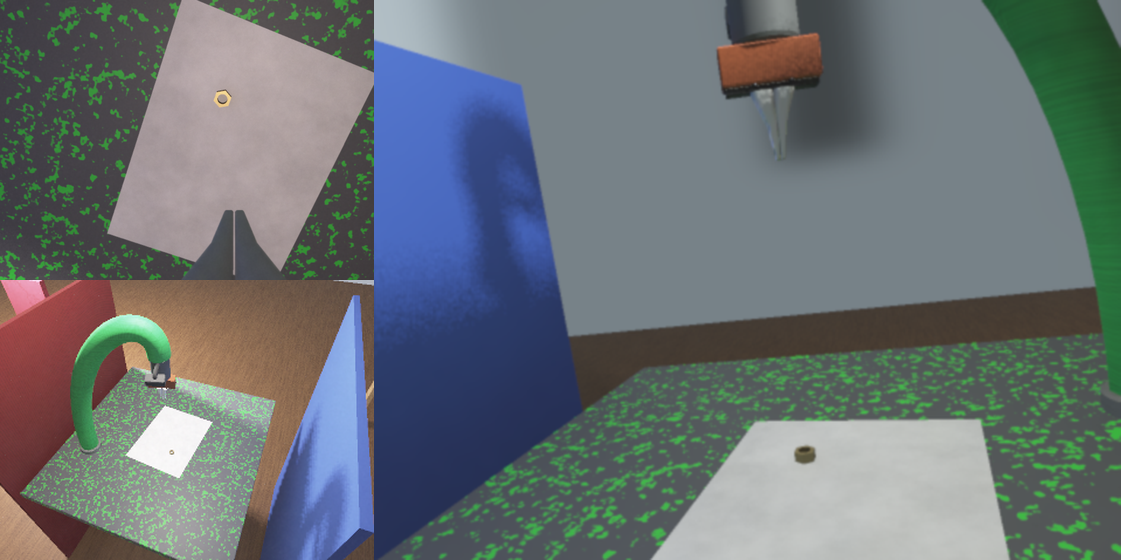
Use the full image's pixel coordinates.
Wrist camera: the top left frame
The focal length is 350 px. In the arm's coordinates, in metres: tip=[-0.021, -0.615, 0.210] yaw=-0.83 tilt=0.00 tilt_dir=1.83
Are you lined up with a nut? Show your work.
Nut: at (222, 104)
Going straight down, the gripper lands at: (235, 100)
Error right in the picture ≈ -0.015 m
Error up in the picture ≈ -0.004 m
Picture right, in the arm's axes = (cos(yaw), sin(yaw)) = (cos(-0.83), sin(-0.83)) = (0.675, -0.738)
Picture up, in the arm's axes = (-sin(yaw), cos(yaw)) = (0.738, 0.675)
Move = error right × picture right + error up × picture up = -0.015 × (0.675, -0.738) + (-0.004) × (0.738, 0.675) = (-0.013, 0.008) m
New position = tip + move = (-0.021, -0.615) + (-0.013, 0.008) = (-0.034, -0.607) m
Distance to move = √((-0.013)² + 0.008²) = 0.015 m
Lined up (within 0.02 m)? 0.015 < 0.02, so yes
